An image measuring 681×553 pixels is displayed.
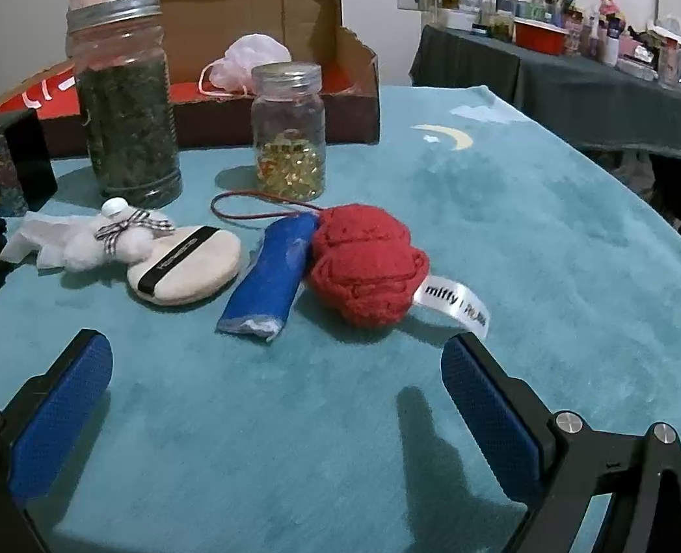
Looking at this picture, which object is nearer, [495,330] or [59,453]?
[59,453]

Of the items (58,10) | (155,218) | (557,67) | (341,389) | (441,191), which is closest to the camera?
(341,389)

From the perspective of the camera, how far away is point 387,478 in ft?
0.357

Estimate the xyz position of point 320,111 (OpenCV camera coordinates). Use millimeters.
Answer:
(-9, -93, 213)

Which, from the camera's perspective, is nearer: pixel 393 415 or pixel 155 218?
pixel 393 415

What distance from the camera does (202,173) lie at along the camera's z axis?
26.1 centimetres

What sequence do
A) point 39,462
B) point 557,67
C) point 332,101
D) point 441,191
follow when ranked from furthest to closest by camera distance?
point 557,67
point 332,101
point 441,191
point 39,462

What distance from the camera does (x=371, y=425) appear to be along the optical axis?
0.123 m

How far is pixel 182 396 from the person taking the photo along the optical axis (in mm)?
125

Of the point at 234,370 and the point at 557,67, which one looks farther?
the point at 557,67

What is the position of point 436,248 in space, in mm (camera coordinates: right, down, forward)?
(49, -13, 201)

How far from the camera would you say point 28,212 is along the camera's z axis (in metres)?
0.188

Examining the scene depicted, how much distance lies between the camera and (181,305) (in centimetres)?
15.9

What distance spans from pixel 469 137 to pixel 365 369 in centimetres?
27.5

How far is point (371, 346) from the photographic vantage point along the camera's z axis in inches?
5.90

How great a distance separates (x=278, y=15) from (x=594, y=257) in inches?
18.24

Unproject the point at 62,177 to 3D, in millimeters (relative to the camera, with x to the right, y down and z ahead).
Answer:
(-213, -71, 248)

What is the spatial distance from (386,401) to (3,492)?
11.2cm

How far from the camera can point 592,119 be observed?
2.453ft

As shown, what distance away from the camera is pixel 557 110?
28.70 inches

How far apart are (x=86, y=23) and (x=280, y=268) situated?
0.525 feet

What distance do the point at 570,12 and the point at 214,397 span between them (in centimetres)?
134.7

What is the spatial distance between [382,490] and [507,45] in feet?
3.549
